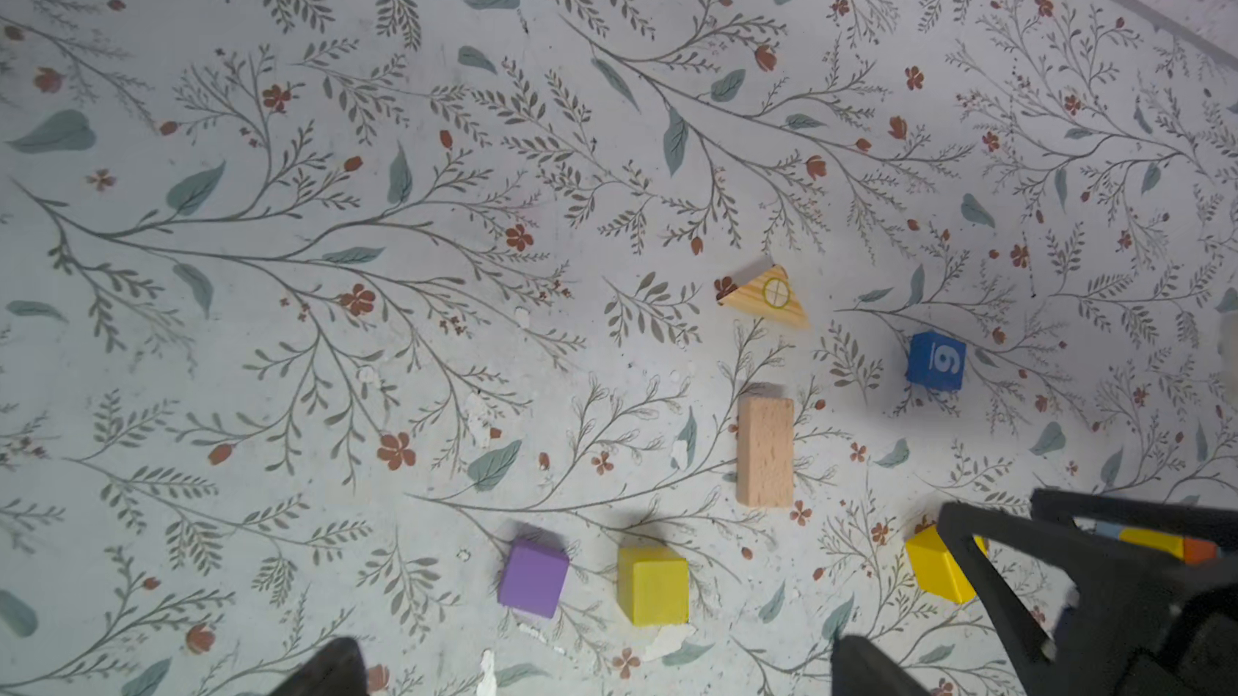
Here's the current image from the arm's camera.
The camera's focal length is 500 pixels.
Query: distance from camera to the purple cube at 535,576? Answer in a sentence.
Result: In this image, the depth of the purple cube at 535,576 is roughly 25 centimeters.
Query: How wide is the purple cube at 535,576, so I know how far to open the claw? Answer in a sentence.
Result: The breadth of the purple cube at 535,576 is about 3 centimeters.
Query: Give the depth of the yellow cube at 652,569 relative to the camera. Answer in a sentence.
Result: The depth of the yellow cube at 652,569 is 25 centimeters.
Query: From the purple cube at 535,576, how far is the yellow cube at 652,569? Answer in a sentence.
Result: The purple cube at 535,576 and the yellow cube at 652,569 are 6 centimeters apart.
